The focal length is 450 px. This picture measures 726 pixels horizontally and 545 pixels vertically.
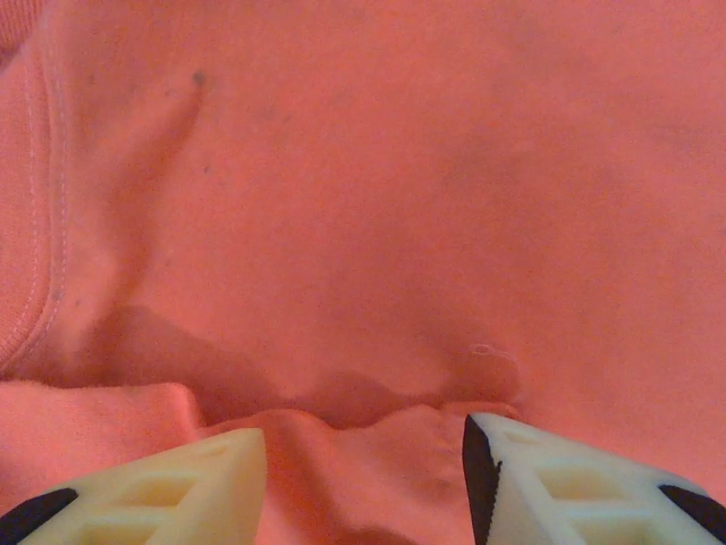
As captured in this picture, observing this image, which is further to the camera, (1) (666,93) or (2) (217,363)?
(2) (217,363)

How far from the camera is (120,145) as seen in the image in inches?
4.80

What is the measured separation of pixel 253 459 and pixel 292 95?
86mm

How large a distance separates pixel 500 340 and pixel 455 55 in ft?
0.229

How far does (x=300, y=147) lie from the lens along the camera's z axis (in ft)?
0.375

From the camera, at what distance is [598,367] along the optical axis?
107 millimetres

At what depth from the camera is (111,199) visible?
0.124 metres

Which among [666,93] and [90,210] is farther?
[90,210]

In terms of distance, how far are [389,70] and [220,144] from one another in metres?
0.047

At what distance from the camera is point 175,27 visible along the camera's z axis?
11.7 centimetres

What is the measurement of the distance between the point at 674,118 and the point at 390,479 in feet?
0.363

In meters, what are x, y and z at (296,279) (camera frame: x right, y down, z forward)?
(-0.016, 0.002, 0.117)

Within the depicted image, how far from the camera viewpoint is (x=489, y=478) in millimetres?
74

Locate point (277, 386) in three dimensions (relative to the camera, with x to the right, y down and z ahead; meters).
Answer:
(-0.022, 0.031, 0.120)

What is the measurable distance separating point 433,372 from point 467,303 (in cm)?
2.0

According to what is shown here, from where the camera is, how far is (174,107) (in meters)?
0.119

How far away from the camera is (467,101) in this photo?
0.107 metres

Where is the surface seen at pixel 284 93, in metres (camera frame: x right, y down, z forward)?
(-0.019, -0.046, 0.114)

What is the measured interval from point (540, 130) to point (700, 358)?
0.065 metres

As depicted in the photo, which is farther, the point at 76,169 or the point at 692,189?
the point at 76,169

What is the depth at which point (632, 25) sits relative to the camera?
10.0cm
